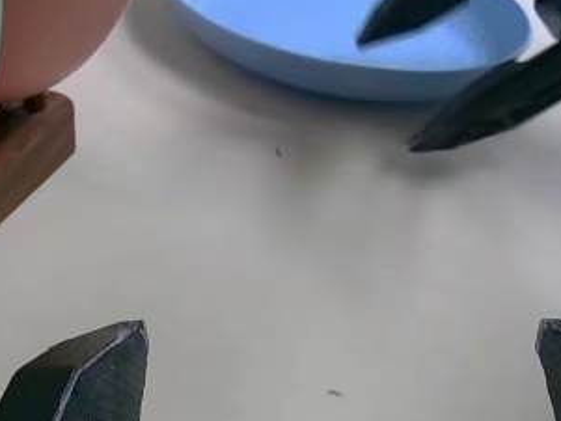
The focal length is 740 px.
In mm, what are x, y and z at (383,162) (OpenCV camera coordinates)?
(42, -19, 307)

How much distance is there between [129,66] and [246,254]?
0.136 m

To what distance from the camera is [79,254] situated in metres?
0.236

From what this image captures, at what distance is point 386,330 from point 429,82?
143 mm

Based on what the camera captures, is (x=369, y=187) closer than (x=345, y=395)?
No

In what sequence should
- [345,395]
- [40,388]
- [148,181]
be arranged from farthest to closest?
[148,181]
[345,395]
[40,388]

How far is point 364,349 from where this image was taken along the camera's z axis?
0.218 m

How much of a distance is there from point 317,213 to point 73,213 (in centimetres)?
8.6

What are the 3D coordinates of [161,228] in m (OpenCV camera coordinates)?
(-0.041, 0.006, 0.252)

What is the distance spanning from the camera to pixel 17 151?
0.244 meters

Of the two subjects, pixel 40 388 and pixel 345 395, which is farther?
pixel 345 395

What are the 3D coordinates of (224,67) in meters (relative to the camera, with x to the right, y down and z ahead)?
(-0.026, -0.066, 0.352)

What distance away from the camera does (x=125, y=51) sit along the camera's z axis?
1.152 feet

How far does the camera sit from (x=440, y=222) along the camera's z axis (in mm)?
279

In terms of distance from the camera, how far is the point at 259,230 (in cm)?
25.9

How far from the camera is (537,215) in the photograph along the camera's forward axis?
0.295 meters

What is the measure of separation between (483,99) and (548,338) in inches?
8.15

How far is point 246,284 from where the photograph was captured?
23.5 centimetres

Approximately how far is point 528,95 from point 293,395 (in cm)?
16.0

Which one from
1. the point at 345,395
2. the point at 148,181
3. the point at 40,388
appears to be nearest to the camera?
the point at 40,388

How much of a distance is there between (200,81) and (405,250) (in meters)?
0.133

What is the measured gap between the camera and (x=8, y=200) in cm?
24.4

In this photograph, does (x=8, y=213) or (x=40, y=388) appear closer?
(x=40, y=388)
